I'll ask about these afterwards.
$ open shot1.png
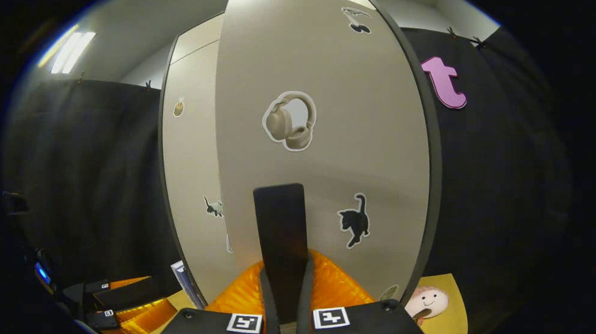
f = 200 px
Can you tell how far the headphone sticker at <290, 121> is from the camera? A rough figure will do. 14 centimeters
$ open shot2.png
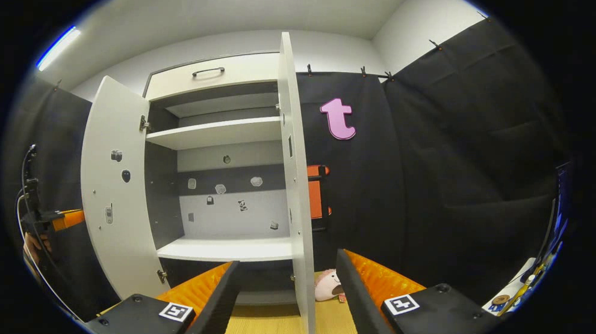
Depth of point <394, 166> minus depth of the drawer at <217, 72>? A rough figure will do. 49 centimeters
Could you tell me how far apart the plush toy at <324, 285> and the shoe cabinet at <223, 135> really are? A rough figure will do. 78 centimeters
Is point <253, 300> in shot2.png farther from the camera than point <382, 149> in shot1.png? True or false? true
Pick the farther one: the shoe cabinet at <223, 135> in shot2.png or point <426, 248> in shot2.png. point <426, 248> in shot2.png
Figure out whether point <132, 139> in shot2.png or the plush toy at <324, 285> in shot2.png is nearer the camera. point <132, 139> in shot2.png
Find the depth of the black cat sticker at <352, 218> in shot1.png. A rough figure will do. 15 centimeters
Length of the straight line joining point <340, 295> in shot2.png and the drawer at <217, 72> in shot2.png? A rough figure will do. 109 centimeters
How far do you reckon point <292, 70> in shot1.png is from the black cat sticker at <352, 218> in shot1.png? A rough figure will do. 15 centimeters
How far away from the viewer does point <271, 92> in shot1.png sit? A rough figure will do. 14 centimeters
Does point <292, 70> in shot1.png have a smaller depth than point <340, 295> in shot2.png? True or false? true
